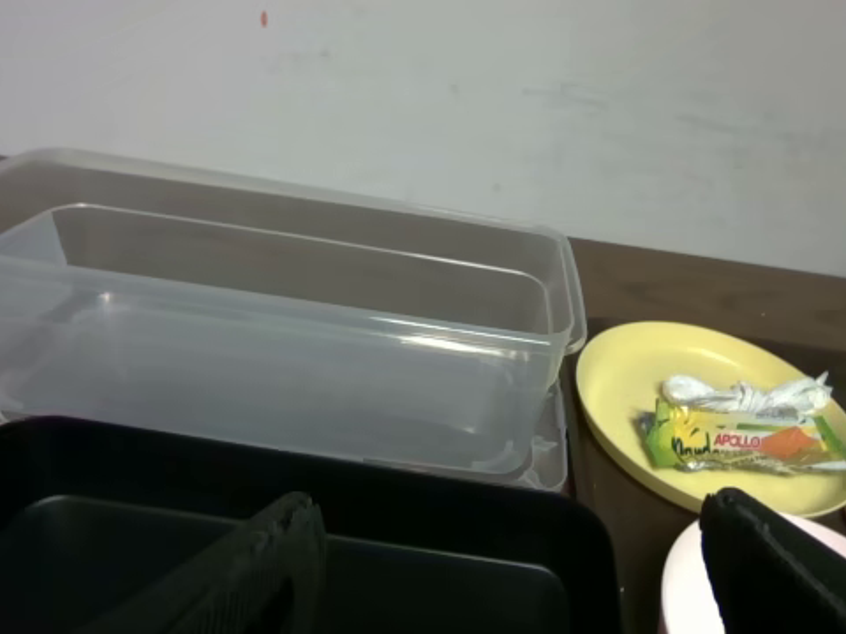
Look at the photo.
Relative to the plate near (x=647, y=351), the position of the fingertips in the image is lower.
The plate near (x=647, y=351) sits 351 millimetres from the gripper's fingertips.
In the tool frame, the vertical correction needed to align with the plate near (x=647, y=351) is 139 millimetres down.
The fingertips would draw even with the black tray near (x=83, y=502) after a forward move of 123 millimetres.
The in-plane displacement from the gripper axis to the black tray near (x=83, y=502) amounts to 192 millimetres left and 116 millimetres down.
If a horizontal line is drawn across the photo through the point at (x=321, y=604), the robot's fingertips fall above it.
